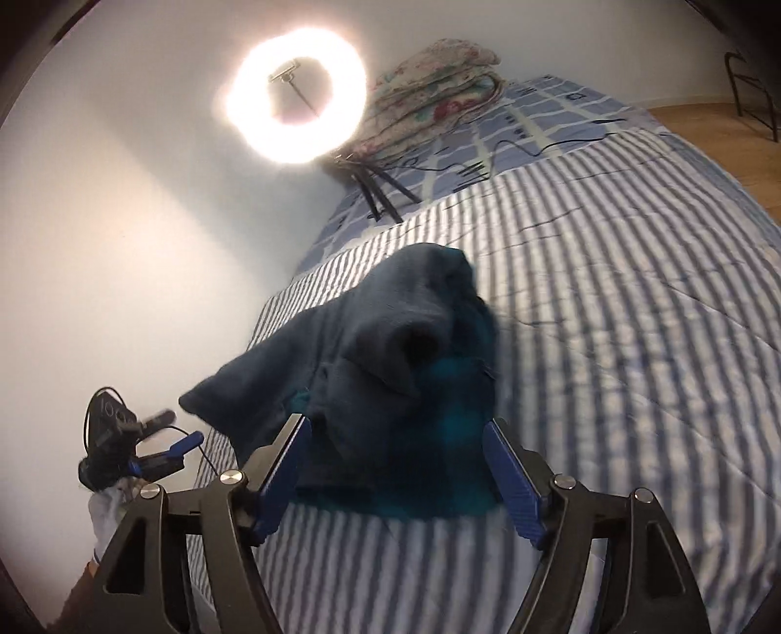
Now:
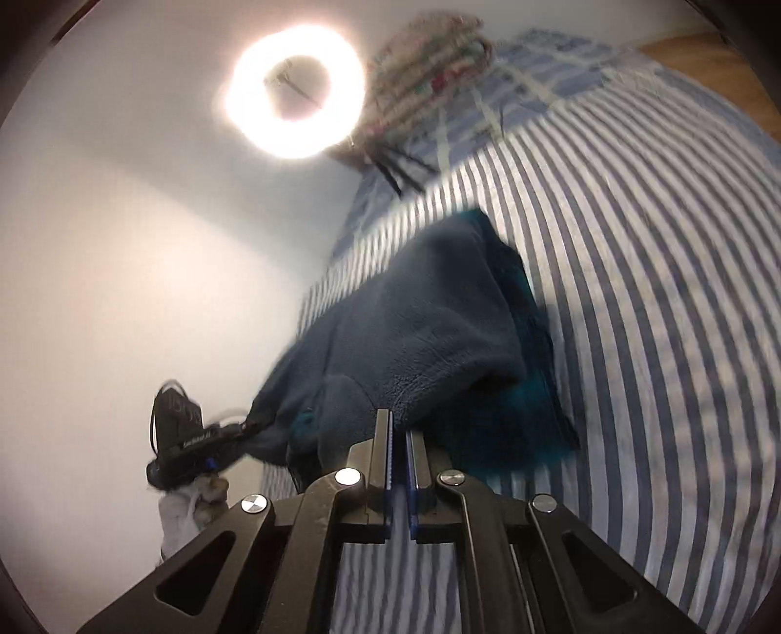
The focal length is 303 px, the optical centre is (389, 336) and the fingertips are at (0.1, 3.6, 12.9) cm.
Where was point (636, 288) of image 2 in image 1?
[594, 351]
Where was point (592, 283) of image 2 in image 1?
[549, 339]
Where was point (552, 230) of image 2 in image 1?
[518, 278]
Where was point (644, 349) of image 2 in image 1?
[593, 416]
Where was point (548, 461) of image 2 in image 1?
[473, 515]
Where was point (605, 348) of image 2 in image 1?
[550, 408]
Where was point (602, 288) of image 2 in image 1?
[559, 345]
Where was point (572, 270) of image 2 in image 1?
[531, 321]
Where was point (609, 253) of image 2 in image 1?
[572, 311]
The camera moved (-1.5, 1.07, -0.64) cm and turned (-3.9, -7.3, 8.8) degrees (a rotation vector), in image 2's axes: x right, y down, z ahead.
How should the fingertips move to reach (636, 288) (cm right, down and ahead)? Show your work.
Match in image 1: (594, 351)
Lens distortion: too large to triangulate
Depth by eye ≈ 17.5 cm
Right of the camera ≈ 19.2 cm
Down from the camera ≈ -3.7 cm
Offset = (right, down, depth) - fingertips = (19.2, -3.7, 17.5) - (0.1, 3.6, 12.9) = (19.1, -7.3, 4.6) cm
Is that point where the fingertips would close? no
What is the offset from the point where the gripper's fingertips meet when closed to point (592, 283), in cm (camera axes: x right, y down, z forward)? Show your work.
Match in image 1: (549, 339)
Lens distortion: too large to triangulate
Depth by eye ≈ 21.0 cm
Right of the camera ≈ 17.0 cm
Down from the camera ≈ -4.4 cm
Offset = (right, down, depth) - fingertips = (17.0, -4.4, 21.0) - (0.1, 3.6, 12.9) = (16.9, -8.0, 8.1) cm
Is that point where the fingertips would close? no
